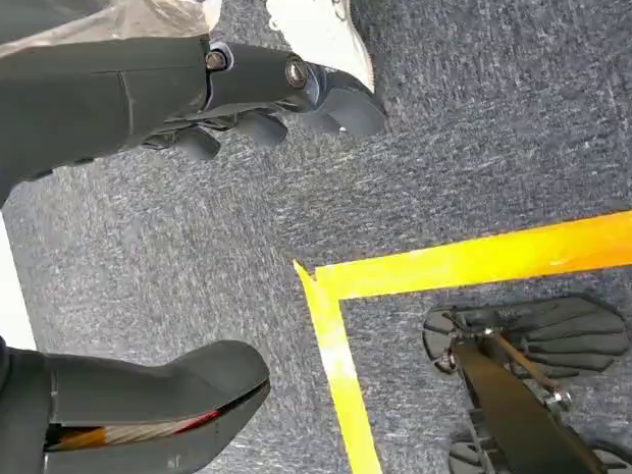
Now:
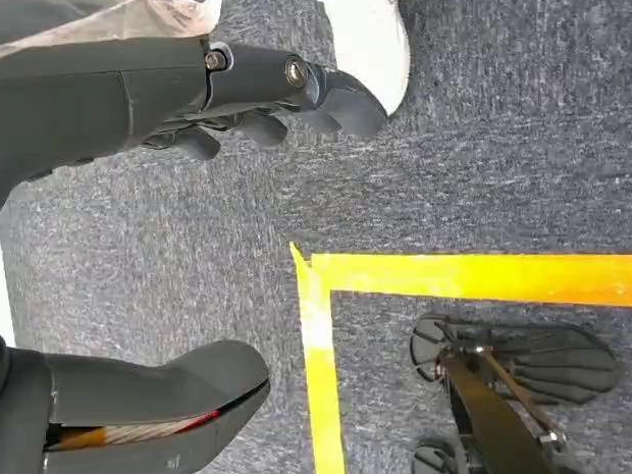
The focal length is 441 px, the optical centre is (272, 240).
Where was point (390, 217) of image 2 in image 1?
[382, 218]
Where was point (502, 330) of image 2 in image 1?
[509, 310]
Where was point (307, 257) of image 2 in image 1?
[311, 272]
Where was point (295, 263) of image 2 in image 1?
[301, 280]
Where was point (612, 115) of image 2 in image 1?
[567, 84]
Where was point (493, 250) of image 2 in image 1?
[485, 232]
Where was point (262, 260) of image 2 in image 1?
[270, 282]
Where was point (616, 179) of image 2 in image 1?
[585, 144]
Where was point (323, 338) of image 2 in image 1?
[341, 351]
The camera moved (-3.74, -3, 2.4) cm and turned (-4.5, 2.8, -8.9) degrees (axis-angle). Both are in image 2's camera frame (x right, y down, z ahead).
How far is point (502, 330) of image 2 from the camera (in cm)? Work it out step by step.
Same point in image 1: (509, 310)
Lens distortion: small
Corrected for the turn = (509, 310) rotated by (4.5, -2.8, 8.9) degrees = (469, 307)
Shift in x = 469 - 502 = -33 px
Pixels from centre = 469 - 272 = 197 px
Depth = (focal length * move right - pixels from centre * move ahead) / shift = (441 * (-3.74) - 197 * 2.4) / (-33) = (-1649.34 - 472.8) / (-33) = -2122.14 / (-33) = 64.3 cm
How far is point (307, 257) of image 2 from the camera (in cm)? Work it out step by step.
Same point in image 1: (311, 272)
Lens distortion: small
Corrected for the turn = (311, 272) rotated by (4.5, -2.8, 8.9) degrees = (287, 241)
Shift in x = 287 - 307 = -20 px
Pixels from centre = 287 - 272 = 15 px
Depth = (focal length * move right - pixels from centre * move ahead) / shift = (441 * (-3.74) - 15 * 2.4) / (-20) = (-1649.34 - 36) / (-20) = -1685.34 / (-20) = 84.3 cm
